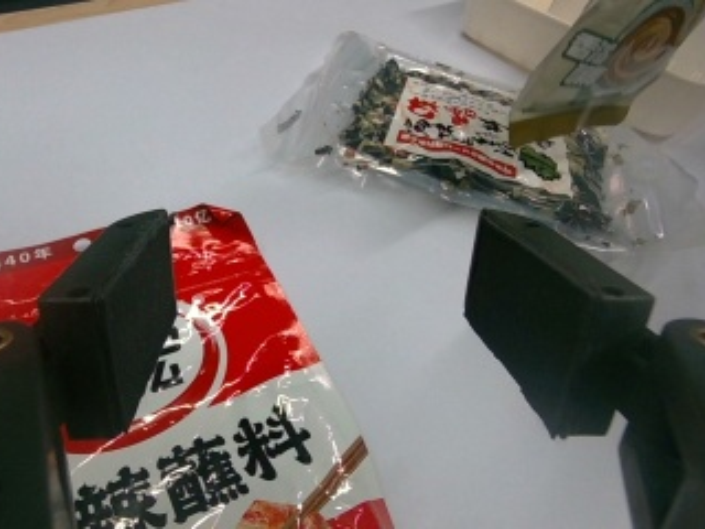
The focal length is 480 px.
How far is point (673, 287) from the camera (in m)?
0.274
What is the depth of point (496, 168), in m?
0.298
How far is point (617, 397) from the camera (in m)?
0.078
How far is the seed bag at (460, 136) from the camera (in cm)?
32.2
